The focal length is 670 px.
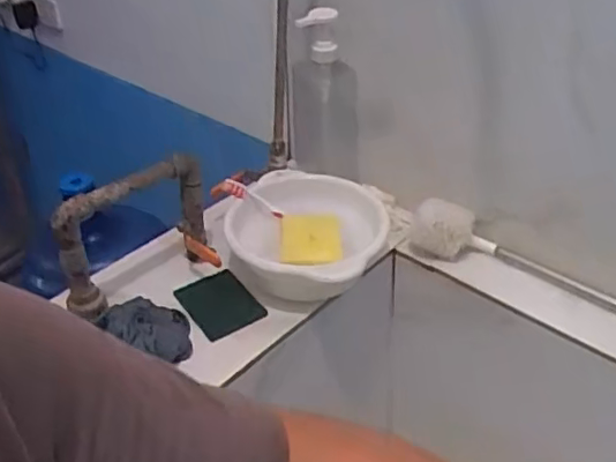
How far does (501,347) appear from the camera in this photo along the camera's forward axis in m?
0.799

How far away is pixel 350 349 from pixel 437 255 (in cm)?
16.6

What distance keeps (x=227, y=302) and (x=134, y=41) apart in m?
0.651

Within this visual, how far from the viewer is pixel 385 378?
83.4 cm

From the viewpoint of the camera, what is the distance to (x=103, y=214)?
1140 mm

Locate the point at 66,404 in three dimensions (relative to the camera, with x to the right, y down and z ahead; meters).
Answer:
(-0.096, 0.069, 0.265)

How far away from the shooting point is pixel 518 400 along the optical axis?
2.561 feet

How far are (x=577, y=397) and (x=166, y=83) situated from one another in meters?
0.852

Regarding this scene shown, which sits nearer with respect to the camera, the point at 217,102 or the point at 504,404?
the point at 504,404

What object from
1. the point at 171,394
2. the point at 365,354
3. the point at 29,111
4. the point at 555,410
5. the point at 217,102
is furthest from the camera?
the point at 29,111

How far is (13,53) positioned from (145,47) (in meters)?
0.545

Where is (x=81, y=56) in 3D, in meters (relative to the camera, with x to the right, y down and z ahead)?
(-0.456, -0.351, 1.337)

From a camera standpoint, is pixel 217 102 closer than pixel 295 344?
No

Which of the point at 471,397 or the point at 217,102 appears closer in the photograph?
the point at 471,397

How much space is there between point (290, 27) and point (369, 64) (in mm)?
111

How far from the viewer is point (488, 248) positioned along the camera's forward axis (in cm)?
86.8

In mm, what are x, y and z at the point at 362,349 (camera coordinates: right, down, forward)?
(70, 151, 852)

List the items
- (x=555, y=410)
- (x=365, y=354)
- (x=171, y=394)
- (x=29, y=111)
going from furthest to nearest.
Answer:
(x=29, y=111)
(x=365, y=354)
(x=555, y=410)
(x=171, y=394)

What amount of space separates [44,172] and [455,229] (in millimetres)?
1186

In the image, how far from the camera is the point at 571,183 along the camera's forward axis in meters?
0.786

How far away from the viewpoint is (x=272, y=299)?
803 millimetres

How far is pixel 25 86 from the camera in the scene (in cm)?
160.8

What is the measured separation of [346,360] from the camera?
0.847m
